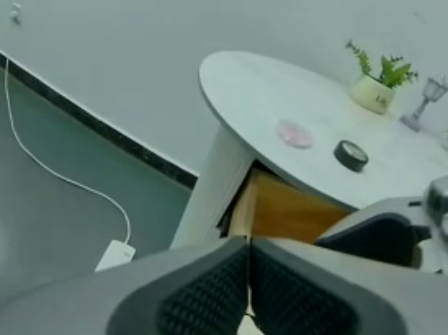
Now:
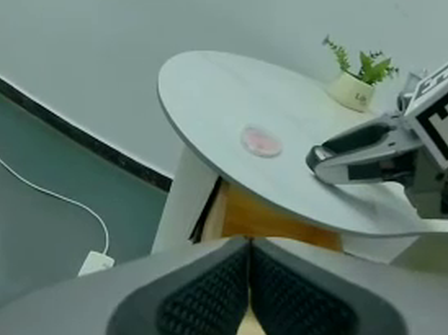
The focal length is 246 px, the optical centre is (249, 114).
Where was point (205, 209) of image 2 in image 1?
[234, 199]
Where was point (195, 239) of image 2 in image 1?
[223, 228]
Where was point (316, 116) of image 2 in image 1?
[341, 115]
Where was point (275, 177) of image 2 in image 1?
[310, 166]
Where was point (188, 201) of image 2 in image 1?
[217, 191]
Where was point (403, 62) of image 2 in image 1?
[422, 68]
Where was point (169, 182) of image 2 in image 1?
[191, 176]
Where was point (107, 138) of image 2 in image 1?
[130, 132]
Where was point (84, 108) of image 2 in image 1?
[109, 103]
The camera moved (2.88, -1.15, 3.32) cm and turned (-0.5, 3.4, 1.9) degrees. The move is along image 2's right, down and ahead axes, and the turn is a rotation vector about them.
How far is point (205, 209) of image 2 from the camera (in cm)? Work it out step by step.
Match in image 1: (234, 199)
Lens distortion: too large to triangulate
Estimated depth ~ 41.8 cm
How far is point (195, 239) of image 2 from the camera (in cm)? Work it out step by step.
Match in image 1: (223, 228)
Lens distortion: too large to triangulate
Estimated depth ~ 43.5 cm
